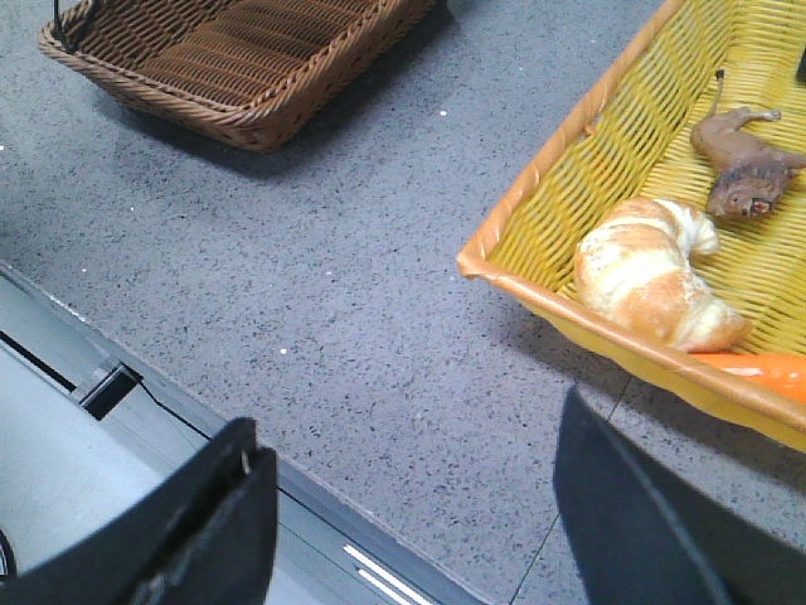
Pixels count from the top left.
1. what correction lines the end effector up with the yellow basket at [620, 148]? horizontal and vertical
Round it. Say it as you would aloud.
right by fourteen centimetres, then up by one centimetre
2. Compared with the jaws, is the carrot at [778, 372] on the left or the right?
right
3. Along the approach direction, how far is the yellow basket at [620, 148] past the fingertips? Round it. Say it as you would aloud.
thirty-one centimetres
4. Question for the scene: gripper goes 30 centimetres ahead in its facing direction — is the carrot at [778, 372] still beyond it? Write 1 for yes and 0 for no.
0
